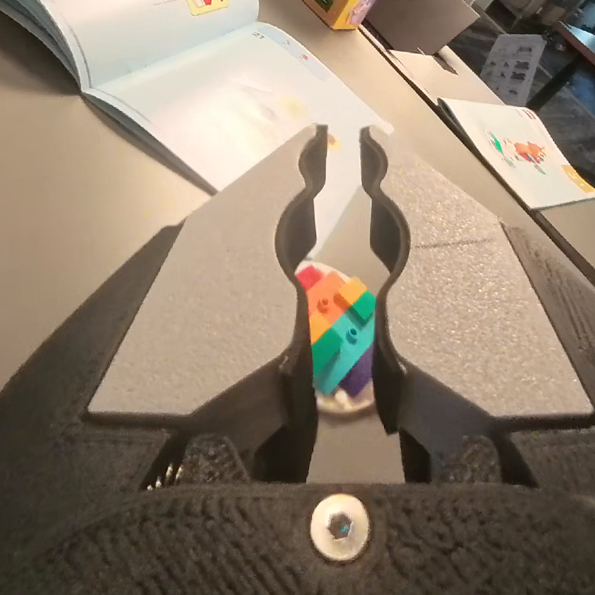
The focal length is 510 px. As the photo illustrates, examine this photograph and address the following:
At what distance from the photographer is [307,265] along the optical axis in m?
0.222

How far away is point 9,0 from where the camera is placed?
207mm

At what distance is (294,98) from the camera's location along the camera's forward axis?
29.4cm

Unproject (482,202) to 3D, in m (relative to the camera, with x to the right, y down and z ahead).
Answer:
(0.135, -0.071, 0.349)

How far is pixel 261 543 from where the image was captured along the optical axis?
0.057 metres

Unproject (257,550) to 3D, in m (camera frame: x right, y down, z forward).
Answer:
(-0.003, 0.023, 0.056)

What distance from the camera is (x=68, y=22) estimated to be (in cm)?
20.1

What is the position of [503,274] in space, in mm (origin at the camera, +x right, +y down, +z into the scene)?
(35, -5, 84)

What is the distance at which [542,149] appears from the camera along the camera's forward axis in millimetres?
475

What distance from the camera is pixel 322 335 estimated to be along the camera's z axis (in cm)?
19.6

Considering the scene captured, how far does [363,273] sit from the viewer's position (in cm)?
24.4

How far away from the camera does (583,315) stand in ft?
0.251
